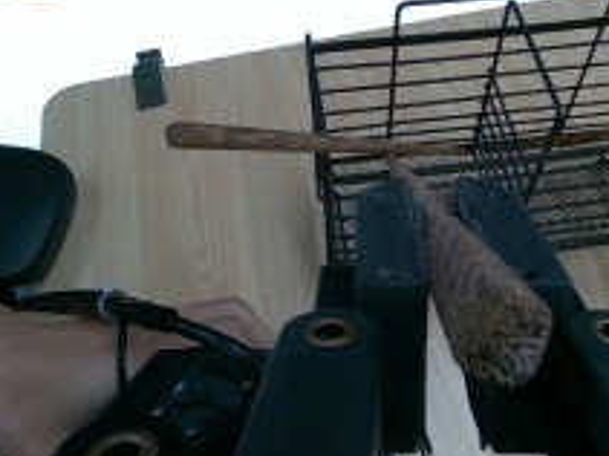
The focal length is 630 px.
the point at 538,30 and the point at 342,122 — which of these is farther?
the point at 342,122

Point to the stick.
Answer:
(474, 290)

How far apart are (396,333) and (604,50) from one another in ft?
1.517

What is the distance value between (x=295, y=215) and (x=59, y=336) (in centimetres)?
17.1

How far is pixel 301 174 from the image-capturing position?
0.424 meters

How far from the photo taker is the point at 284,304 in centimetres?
37.9

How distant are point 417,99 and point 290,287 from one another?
0.552ft

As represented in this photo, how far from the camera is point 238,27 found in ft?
4.418

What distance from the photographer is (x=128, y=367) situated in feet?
0.874

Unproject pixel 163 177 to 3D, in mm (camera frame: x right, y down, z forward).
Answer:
(-93, -35, 434)

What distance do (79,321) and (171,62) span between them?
109.6cm

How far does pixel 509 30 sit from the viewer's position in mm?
302

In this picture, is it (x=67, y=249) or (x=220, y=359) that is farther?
(x=67, y=249)

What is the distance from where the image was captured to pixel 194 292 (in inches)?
15.32

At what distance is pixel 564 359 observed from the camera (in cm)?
7.0

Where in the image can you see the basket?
(575, 145)

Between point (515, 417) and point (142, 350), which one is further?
point (142, 350)

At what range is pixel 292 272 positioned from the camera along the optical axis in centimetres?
38.9

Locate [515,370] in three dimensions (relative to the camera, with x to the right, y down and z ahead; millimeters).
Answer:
(24, 16, 70)
